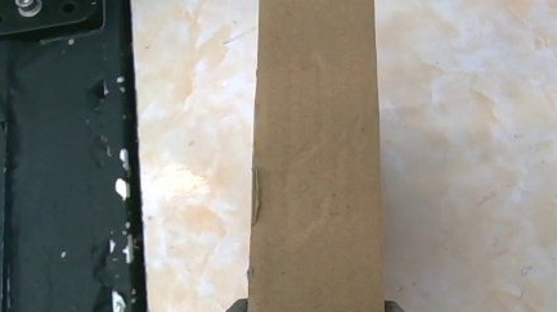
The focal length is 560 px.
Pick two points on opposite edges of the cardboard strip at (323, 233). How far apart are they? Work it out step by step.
Actual size: about 2.9 cm
Opposite edges: (251, 236), (380, 232)
Size in the image = sqrt((380 - 251)^2 + (236 - 232)^2) = 129 px
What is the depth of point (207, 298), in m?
0.26
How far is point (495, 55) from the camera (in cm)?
29.1
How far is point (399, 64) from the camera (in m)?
0.29
